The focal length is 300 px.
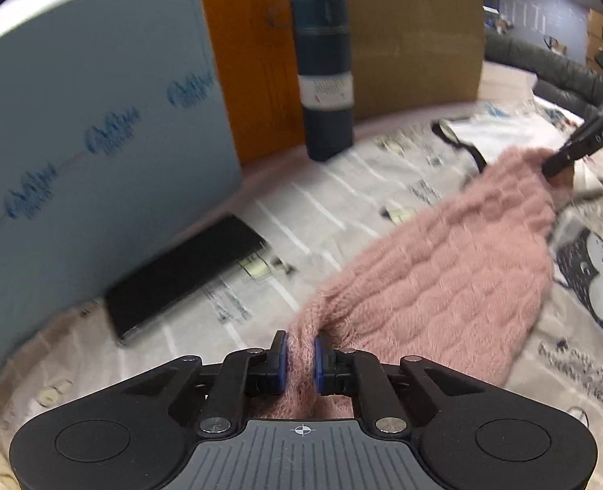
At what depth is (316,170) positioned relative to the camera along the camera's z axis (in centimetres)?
35.3

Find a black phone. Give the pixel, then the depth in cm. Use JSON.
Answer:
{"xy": [183, 281], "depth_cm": 25.1}

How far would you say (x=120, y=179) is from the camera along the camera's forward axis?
0.713 feet

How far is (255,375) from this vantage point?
0.302 feet

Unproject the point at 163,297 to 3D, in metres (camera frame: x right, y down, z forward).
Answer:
(-0.120, 0.044, 0.240)

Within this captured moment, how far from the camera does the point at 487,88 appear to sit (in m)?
0.561

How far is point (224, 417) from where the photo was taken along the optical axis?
0.062 m

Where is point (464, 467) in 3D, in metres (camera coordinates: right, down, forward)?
(0.033, 0.044, 0.041)

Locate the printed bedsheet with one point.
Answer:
[343, 197]

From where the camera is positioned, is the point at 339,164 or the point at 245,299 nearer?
the point at 245,299

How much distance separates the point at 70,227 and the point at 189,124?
14.4cm

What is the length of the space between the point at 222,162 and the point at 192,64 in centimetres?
11.4

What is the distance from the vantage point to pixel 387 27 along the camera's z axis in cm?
36.0

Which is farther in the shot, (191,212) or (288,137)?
(288,137)

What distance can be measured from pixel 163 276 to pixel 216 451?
0.233 meters

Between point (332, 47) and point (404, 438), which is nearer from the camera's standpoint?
point (404, 438)

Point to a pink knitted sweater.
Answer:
(444,277)

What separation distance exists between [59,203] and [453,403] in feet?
0.867

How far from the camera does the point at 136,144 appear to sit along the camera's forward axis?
21.7cm

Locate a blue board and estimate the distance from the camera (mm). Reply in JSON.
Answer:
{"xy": [82, 128], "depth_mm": 170}

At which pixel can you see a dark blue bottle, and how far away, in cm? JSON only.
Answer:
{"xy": [325, 76], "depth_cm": 28.2}

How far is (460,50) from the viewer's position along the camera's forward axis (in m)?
0.440
